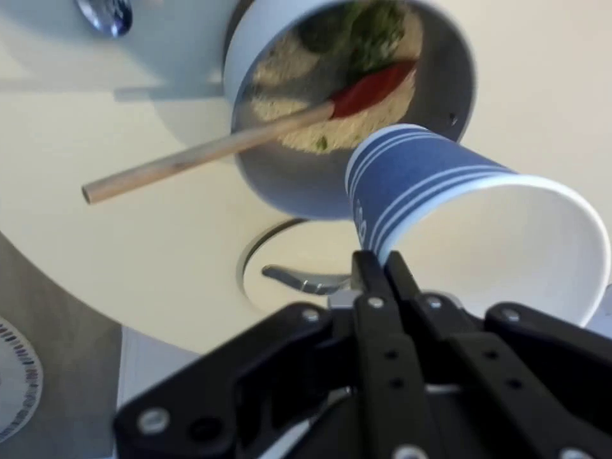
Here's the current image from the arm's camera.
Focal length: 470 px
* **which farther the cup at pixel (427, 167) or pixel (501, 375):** The cup at pixel (427, 167)
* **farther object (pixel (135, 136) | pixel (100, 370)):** Pixel (100, 370)
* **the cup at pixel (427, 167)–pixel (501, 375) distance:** 104 mm
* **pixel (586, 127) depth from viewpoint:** 602 mm
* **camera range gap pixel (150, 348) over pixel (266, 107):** 1170 mm
